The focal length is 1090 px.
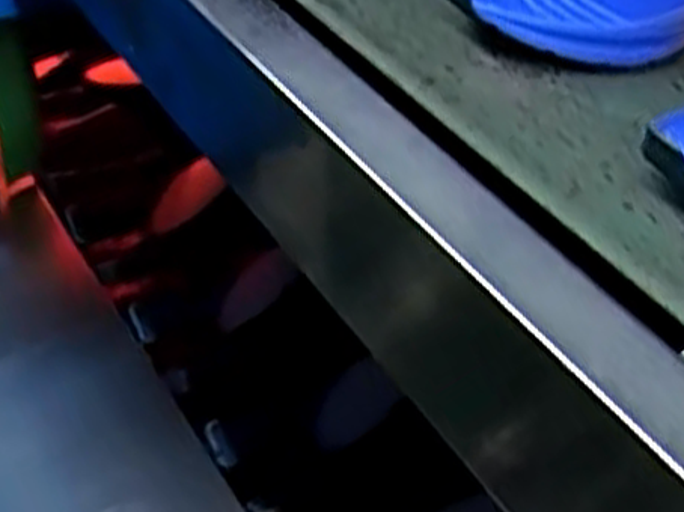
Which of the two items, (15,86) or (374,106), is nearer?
(374,106)

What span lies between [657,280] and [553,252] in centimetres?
4.5

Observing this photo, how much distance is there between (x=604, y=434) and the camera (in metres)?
0.632

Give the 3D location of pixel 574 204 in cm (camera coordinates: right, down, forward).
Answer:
(10.2, -2.3, 47.3)

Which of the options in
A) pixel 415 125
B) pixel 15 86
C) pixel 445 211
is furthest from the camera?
pixel 15 86

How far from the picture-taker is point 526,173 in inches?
19.39

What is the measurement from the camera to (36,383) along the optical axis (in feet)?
3.269

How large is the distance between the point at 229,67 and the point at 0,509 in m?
0.444

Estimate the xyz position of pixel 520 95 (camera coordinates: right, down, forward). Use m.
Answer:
(0.091, -0.081, 0.556)

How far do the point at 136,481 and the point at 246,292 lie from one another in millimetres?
303

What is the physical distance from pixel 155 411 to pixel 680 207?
23.86 inches

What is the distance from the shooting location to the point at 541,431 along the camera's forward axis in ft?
2.046

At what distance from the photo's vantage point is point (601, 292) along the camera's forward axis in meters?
0.429

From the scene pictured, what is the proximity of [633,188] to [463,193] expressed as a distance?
0.078m

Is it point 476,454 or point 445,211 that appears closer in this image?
point 445,211

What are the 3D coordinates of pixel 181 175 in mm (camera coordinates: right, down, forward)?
(-187, -93, 1312)

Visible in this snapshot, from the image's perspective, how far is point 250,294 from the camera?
3.755 feet

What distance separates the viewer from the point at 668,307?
41.7 cm

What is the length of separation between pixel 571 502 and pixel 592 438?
41 millimetres

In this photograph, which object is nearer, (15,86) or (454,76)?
(454,76)

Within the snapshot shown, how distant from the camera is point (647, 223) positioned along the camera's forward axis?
1.513 feet

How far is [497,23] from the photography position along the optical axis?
57.2 cm

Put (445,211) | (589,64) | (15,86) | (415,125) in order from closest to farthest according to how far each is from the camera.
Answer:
(445,211), (415,125), (589,64), (15,86)
